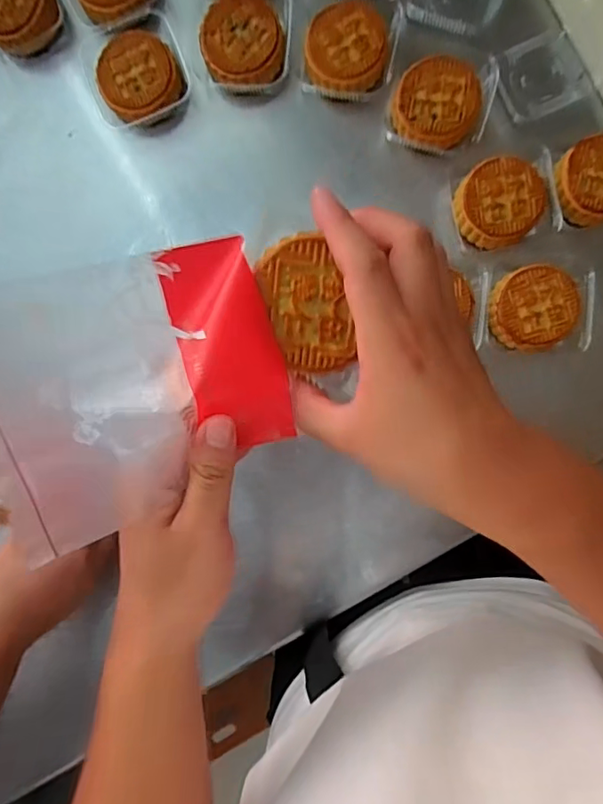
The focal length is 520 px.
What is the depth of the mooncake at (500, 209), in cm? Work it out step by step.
Endpoints: (451, 202), (549, 202)
True size ~ 7.9 cm
Size in pixels = 549 - 451 = 98 px
Distance = focal length * true size / size in pixels = 520 * 7.9 / 98 = 41.9 cm
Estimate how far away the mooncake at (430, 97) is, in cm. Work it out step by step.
Endpoints: (435, 54), (436, 150)
True size ~ 7.9 cm
Size in pixels = sqrt((436 - 435)**2 + (150 - 54)**2) = 96 px
Distance = focal length * true size / size in pixels = 520 * 7.9 / 96 = 42.8 cm
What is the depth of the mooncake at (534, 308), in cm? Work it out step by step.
Endpoints: (488, 308), (581, 308)
True size ~ 7.7 cm
Size in pixels = 581 - 488 = 93 px
Distance = focal length * true size / size in pixels = 520 * 7.7 / 93 = 43.1 cm
